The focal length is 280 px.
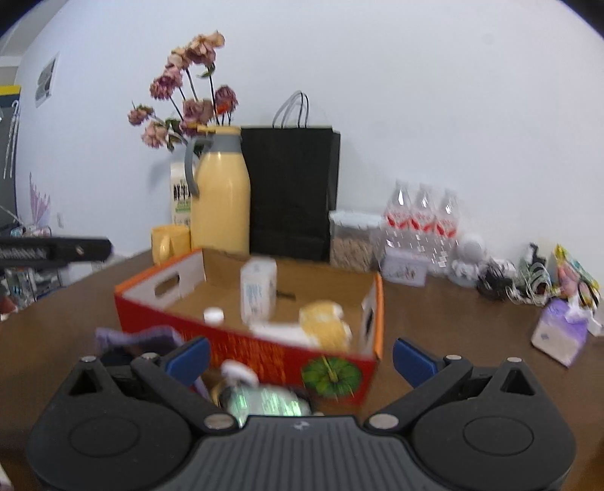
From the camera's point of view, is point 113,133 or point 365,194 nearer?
point 365,194

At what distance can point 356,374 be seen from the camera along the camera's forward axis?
0.827ft

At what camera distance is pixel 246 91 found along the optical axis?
27.83 inches

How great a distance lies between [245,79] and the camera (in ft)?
2.28

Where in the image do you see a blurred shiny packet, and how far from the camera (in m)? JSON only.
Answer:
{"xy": [264, 404], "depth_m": 0.201}

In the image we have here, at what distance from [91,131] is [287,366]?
1443 millimetres

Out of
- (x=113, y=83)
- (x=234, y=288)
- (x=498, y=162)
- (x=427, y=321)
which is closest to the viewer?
(x=427, y=321)

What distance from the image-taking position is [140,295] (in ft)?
1.19

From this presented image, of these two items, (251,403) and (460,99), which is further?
(460,99)

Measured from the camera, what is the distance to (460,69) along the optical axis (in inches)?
20.08

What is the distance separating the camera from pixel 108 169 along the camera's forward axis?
0.97 m

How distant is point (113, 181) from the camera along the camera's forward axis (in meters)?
0.98

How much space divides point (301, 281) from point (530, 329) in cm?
48.3

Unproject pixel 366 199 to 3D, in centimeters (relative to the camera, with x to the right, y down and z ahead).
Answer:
(17.0, -19.4, 71.8)

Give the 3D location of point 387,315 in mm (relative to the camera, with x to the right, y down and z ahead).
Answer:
(149, 76, 473)

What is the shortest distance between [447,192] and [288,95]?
50.6 cm

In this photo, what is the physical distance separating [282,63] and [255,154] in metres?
0.31

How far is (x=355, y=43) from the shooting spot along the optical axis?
570mm
